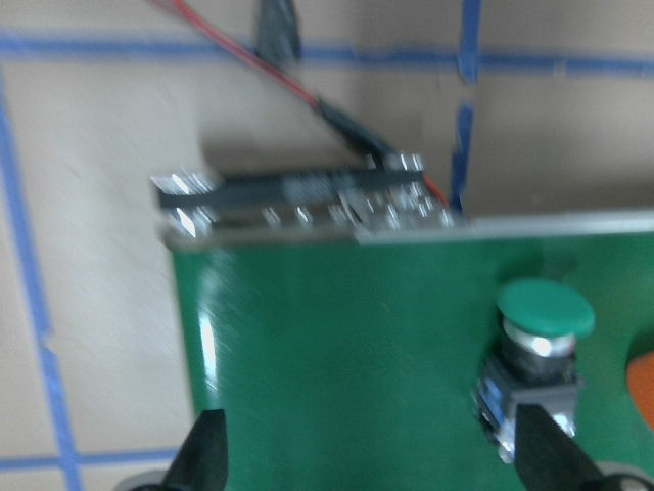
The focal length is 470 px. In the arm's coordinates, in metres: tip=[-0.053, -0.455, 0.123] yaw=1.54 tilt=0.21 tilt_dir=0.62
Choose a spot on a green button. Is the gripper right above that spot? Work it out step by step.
Green button: pixel (544, 307)
Spot straight below the gripper: (341, 340)
Error right in the image ≈ 0.090 m
Error up in the image ≈ 0.014 m
Image right, in the arm's axes = (cos(yaw), sin(yaw)) = (cos(1.54), sin(1.54)) = (0.031, 1.000)
Image up, in the arm's axes = (-sin(yaw), cos(yaw)) = (-1.000, 0.031)
Move = error right · image right + error up · image up = 0.090 · (0.031, 1.000) + 0.014 · (-1.000, 0.031) = (-0.011, 0.090) m
Goal = tip + move = (-0.053, -0.455) + (-0.011, 0.090) = (-0.064, -0.365) m
Distance to move = √((-0.011)² + 0.090²) = 0.091 m
Lined up (within 0.02 m)? 0.091 ≥ 0.02, so no
